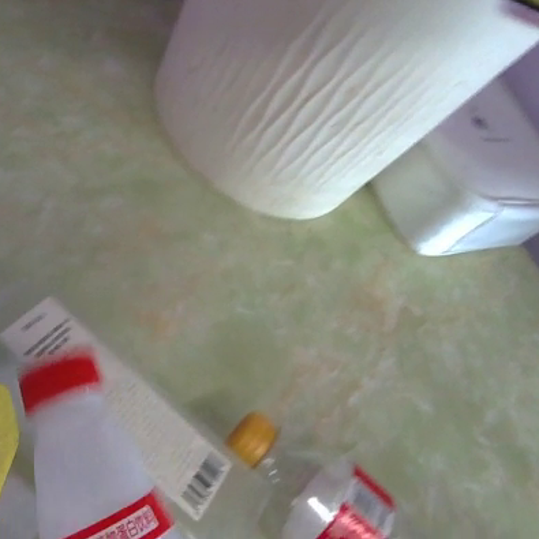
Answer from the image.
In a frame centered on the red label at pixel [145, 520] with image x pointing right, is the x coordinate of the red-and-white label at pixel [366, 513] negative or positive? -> Positive.
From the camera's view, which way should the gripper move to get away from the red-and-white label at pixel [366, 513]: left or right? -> Left.
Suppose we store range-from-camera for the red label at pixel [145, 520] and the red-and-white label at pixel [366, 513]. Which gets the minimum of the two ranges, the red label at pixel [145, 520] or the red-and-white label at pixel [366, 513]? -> The red label.
